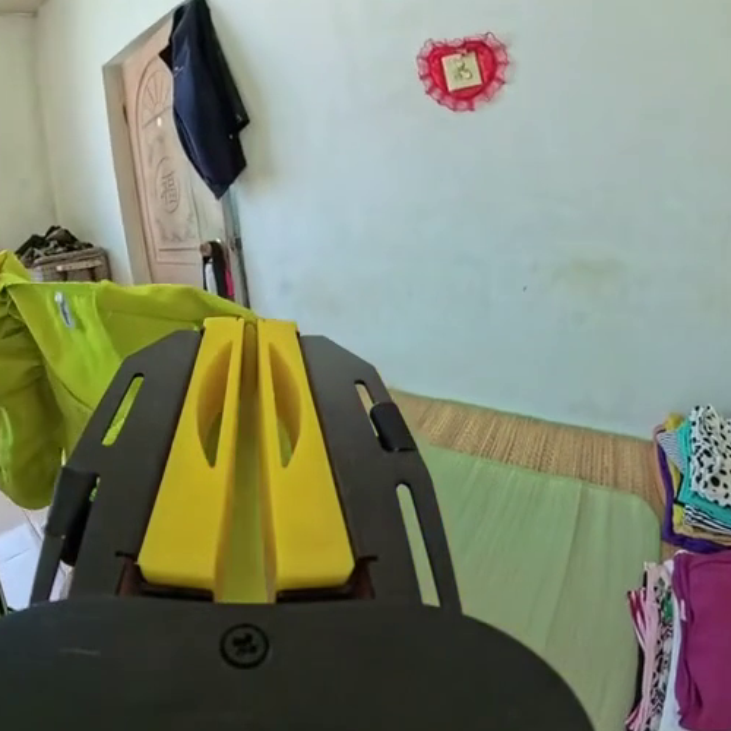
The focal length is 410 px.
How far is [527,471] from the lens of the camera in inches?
42.26

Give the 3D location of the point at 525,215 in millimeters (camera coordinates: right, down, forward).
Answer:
(484, -413, 1133)

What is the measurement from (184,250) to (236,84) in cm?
86.6

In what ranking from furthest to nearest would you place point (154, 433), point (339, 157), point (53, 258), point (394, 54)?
point (53, 258)
point (339, 157)
point (394, 54)
point (154, 433)

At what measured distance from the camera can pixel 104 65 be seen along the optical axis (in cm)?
160.3

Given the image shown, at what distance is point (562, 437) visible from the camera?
47.24 inches

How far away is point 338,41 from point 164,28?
1067 mm

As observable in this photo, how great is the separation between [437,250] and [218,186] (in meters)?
0.905

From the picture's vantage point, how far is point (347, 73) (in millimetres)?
1182

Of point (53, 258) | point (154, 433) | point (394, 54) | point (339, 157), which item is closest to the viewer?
point (154, 433)

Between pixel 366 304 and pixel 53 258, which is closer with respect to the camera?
pixel 366 304

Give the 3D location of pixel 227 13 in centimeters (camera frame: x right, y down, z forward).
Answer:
(-46.1, -145.4, 123.6)

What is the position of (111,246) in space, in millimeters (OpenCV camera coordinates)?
(-1542, -744, 2116)

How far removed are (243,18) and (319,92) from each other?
519 millimetres

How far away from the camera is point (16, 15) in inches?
62.16

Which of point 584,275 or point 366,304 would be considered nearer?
point 584,275

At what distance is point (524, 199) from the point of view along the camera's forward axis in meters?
1.117

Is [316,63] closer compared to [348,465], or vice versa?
[348,465]

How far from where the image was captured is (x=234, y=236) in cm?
162.0

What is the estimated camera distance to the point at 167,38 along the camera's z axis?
1.427 meters

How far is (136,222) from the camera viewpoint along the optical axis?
6.650 ft

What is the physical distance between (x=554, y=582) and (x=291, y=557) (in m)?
0.888

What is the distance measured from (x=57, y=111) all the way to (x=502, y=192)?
292.5 cm
